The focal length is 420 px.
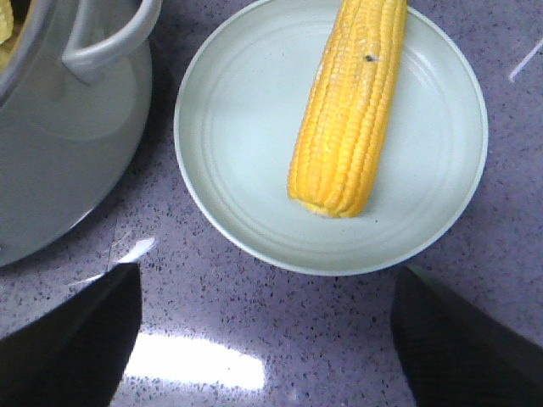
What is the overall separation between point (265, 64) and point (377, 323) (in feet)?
0.618

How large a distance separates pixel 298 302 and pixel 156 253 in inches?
3.85

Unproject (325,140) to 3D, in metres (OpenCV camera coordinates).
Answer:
(0.030, -0.029, 0.241)

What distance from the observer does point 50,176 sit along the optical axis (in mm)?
205

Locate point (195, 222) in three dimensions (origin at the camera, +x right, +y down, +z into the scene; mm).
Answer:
(-51, 22, 283)

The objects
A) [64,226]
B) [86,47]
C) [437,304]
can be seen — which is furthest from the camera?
[64,226]

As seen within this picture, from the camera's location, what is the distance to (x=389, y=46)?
0.250m

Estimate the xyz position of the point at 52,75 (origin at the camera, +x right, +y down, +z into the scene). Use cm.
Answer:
(-9.1, -4.7, 17.5)

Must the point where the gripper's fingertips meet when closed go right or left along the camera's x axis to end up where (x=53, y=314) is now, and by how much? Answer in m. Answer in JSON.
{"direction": "left", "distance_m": 0.045}

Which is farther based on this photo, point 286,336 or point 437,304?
point 286,336

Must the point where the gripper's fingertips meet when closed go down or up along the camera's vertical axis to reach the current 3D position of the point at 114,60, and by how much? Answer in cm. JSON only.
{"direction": "up", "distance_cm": 8.7}

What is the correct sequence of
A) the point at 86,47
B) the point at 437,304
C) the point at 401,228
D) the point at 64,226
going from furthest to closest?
the point at 401,228
the point at 64,226
the point at 86,47
the point at 437,304

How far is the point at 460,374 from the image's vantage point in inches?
3.41

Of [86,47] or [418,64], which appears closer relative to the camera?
[86,47]

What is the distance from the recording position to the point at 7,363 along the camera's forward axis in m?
0.069

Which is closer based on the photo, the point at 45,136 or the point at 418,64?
the point at 45,136

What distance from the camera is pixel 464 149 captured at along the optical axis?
0.264 meters

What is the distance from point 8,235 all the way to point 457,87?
10.70 inches

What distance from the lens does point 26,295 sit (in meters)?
0.274

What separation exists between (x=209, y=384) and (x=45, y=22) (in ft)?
0.698

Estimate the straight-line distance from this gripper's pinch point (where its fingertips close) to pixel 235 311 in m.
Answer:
0.157

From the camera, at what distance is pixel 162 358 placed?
263mm

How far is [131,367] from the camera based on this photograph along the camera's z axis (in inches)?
10.32

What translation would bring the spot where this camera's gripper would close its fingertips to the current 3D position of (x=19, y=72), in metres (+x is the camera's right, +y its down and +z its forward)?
(-0.097, -0.076, 0.043)

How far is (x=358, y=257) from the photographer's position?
0.254 metres

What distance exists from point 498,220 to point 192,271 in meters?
0.203

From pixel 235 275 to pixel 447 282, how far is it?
135 mm
